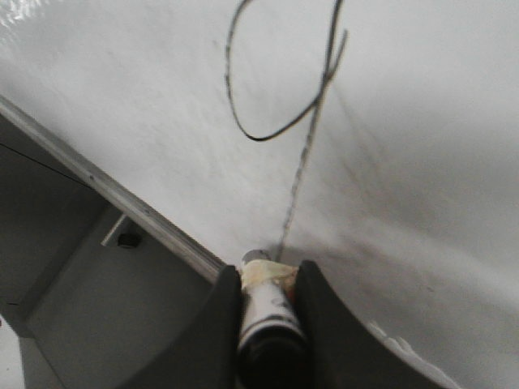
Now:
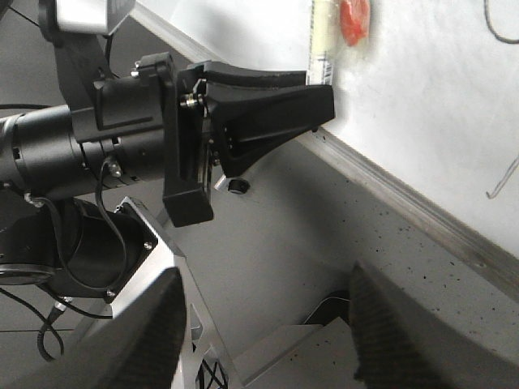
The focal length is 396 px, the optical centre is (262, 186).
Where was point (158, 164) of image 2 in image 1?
moved
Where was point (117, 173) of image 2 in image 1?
moved
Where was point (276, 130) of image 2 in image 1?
moved
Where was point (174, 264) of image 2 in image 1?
[16, 346]
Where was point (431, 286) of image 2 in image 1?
hidden
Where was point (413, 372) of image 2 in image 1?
on the gripper
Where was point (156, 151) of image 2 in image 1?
moved
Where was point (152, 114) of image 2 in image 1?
moved
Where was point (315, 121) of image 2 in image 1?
moved
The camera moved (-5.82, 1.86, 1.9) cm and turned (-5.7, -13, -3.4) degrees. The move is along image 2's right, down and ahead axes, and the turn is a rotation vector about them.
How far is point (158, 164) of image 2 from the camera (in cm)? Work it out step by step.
In image 1: it moved, so can't triangulate
Estimated depth ≈ 22.5 cm
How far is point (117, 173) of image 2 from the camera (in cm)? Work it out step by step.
In image 1: it moved, so can't triangulate
Estimated depth ≈ 22.3 cm
